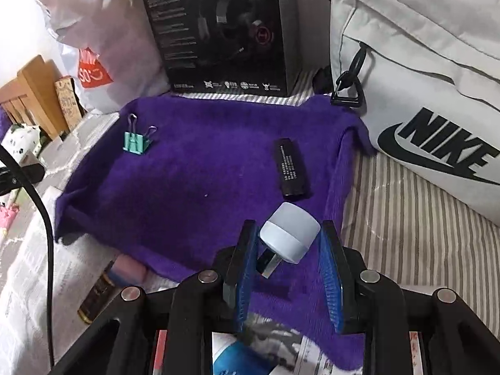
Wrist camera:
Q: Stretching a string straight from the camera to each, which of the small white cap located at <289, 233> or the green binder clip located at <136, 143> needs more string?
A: the green binder clip
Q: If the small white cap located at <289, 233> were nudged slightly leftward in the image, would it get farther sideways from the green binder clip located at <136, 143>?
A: no
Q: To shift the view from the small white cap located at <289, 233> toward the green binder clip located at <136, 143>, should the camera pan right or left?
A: left
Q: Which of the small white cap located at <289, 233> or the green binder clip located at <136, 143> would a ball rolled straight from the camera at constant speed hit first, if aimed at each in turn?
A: the small white cap
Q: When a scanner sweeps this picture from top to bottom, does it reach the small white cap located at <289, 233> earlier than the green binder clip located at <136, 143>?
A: no
